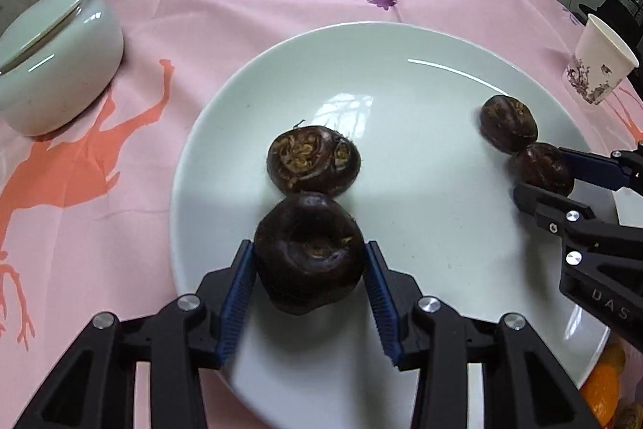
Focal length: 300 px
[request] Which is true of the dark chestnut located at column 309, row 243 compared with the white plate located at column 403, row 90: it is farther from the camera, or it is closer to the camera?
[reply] closer
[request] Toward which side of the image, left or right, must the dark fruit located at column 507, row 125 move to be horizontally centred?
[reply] left
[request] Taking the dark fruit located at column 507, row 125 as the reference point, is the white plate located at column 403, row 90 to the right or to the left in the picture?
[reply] left
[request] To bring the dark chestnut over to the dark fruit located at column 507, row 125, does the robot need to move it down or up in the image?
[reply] up
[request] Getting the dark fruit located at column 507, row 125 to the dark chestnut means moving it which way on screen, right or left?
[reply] left
